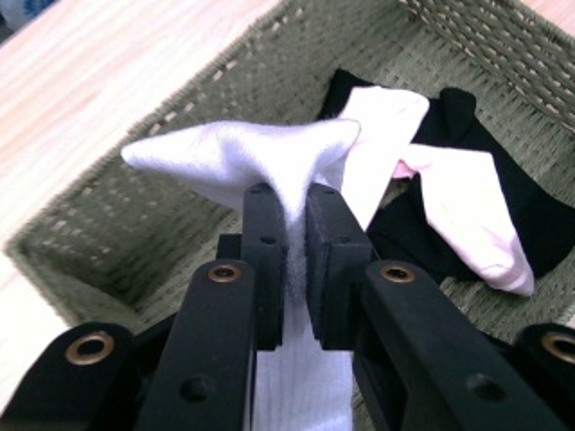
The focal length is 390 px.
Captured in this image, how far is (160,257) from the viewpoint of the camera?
315 mm

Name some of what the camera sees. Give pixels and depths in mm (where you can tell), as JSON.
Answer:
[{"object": "black sock", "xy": [552, 223], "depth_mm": 321}, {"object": "green woven basket", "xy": [105, 223], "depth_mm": 260}, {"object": "white sock", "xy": [241, 157]}, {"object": "pink sock", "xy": [459, 200], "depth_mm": 309}]

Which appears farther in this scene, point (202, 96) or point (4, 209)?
point (4, 209)

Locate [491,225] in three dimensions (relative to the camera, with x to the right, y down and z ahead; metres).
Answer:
(0.156, 0.008, 0.308)

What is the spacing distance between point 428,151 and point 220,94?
0.176 metres

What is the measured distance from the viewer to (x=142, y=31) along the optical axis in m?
0.386

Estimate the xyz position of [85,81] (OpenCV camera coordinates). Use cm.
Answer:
(-19.8, -13.1, 36.8)

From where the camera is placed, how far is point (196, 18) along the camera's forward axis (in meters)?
0.392

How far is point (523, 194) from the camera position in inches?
13.17

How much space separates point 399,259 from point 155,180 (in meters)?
0.196

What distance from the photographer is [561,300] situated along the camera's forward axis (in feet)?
0.863

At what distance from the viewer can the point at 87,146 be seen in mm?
350

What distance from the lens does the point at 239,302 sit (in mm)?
67

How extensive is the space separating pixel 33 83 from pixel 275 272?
400mm

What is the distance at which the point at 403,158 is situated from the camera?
323 millimetres

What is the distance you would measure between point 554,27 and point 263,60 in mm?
225

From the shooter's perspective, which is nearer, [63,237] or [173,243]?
[63,237]
